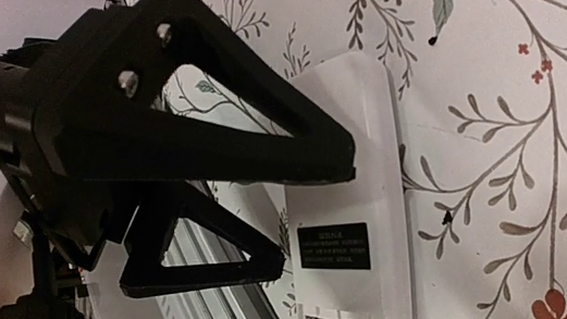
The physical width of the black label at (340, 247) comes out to 1.6 cm.
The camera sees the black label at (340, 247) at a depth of 13.9 cm.
